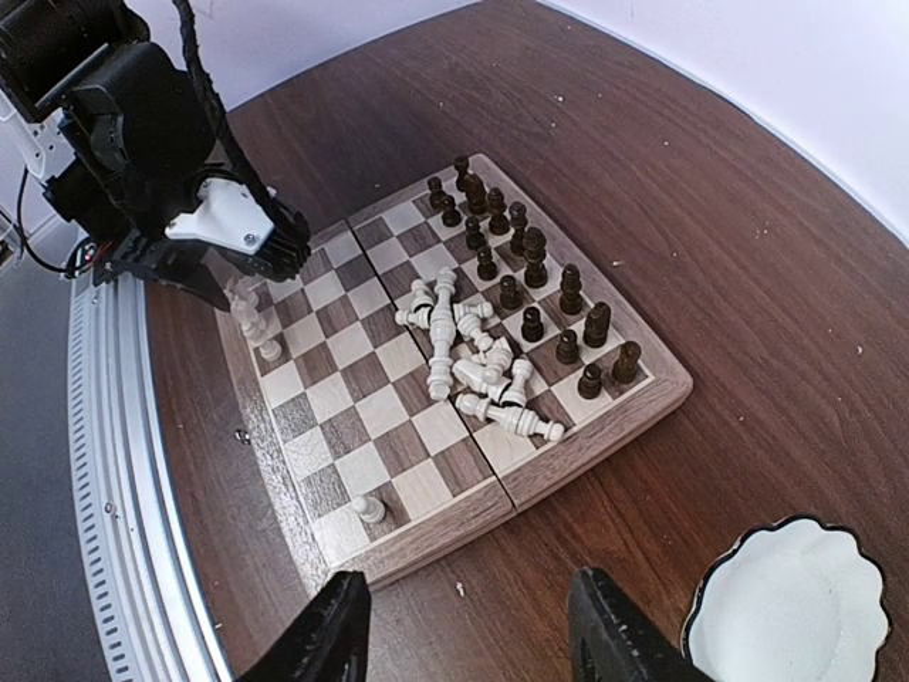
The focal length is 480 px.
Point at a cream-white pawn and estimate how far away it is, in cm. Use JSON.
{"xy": [519, 419], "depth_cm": 28.6}
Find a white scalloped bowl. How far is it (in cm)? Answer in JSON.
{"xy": [787, 610], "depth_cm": 21.9}
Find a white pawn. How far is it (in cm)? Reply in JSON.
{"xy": [367, 507], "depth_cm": 26.6}
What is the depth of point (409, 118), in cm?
52.8
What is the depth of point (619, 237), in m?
0.390
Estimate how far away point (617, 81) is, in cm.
51.4
